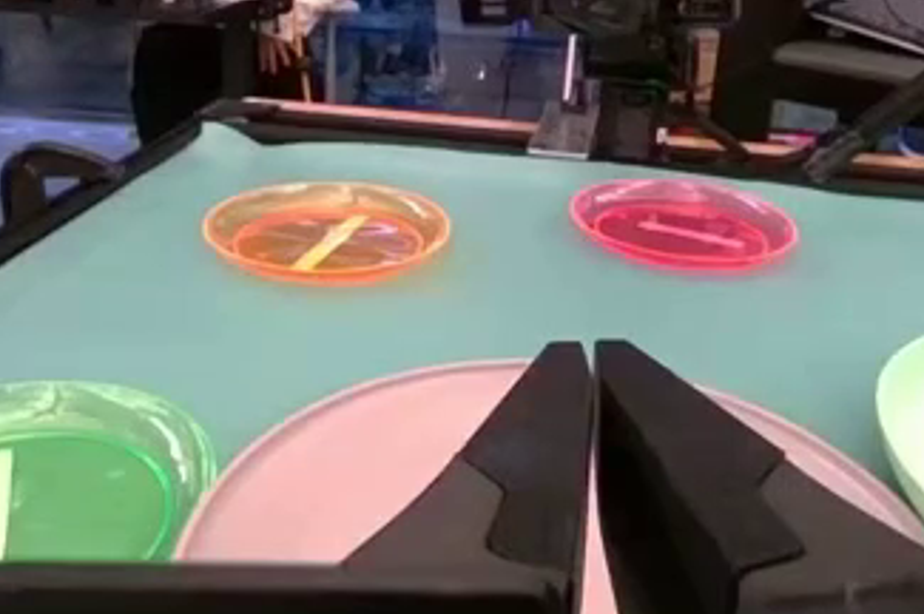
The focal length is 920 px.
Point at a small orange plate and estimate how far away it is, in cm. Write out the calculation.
Location: (322, 234)
Opposite edges: (206, 233), (447, 233)
Apparent size = 447 - 206 = 241 px
Physical size ≈ 15.5 cm
Depth = focal length * physical size / apparent size = 920 * 15.5 / 241 = 59.2 cm
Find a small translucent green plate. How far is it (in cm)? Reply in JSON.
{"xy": [44, 473], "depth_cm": 36.7}
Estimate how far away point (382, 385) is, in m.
0.404
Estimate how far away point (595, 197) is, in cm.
68.8
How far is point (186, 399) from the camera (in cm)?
42.4
